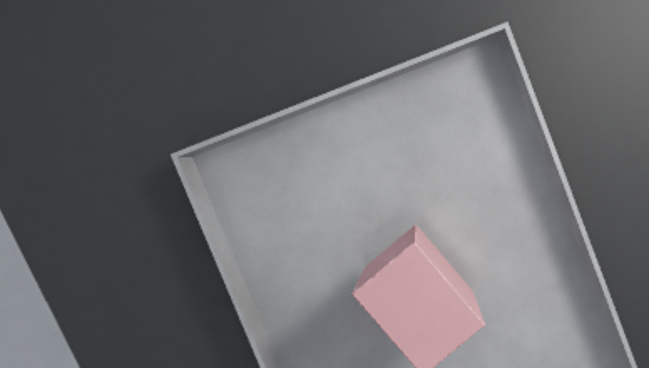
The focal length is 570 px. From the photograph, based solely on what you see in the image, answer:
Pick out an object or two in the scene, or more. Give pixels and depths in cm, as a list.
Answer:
- tray (490,226): 38.4 cm
- box (419,300): 31.6 cm

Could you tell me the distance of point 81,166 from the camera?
1.428 ft

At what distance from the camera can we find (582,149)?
37.2cm

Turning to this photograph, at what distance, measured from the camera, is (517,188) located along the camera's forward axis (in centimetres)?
37.9

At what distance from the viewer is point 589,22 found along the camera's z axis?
1.204ft

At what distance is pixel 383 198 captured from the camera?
396mm

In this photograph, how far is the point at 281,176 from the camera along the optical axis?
40.8cm
